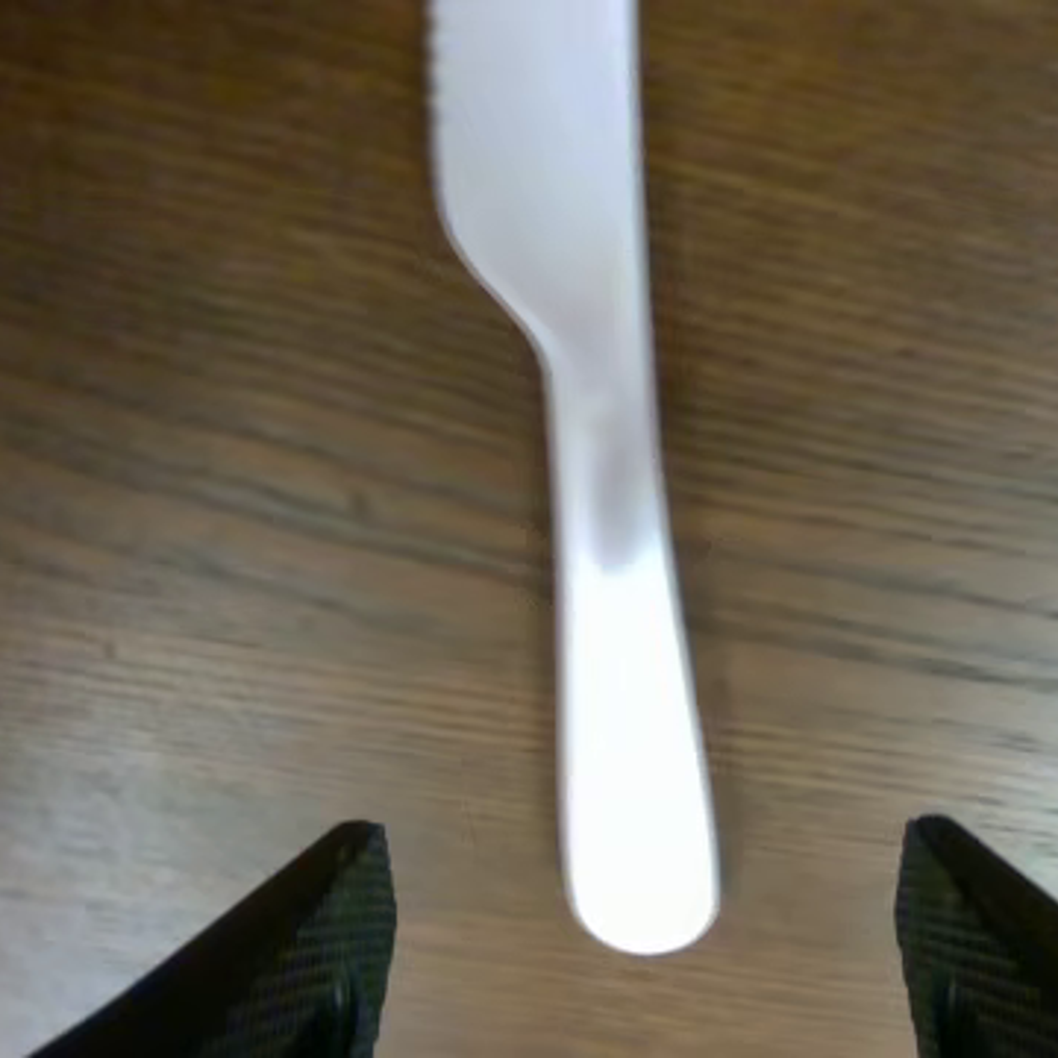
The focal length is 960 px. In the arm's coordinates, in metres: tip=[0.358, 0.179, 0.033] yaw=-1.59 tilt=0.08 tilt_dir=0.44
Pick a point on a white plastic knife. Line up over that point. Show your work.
White plastic knife: pixel (536, 57)
Going straight down, the gripper lands at: (658, 655)
Error right in the picture ≈ -0.014 m
Error up in the picture ≈ 0.077 m
Picture right, in the arm's axes = (cos(yaw), sin(yaw)) = (cos(-1.59), sin(-1.59)) = (-0.019, -1.000)
Picture up, in the arm's axes = (-sin(yaw), cos(yaw)) = (1.000, -0.019)
Move = error right × picture right + error up × picture up = -0.014 × (-0.019, -1.000) + 0.077 × (1.000, -0.019) = (0.077, 0.013) m
New position = tip + move = (0.358, 0.179) + (0.077, 0.013) = (0.435, 0.192) m
Distance to move = √(0.077² + 0.013²) = 0.078 m
Lined up before the move (within 0.02 m)? 0.078 ≥ 0.02, so no
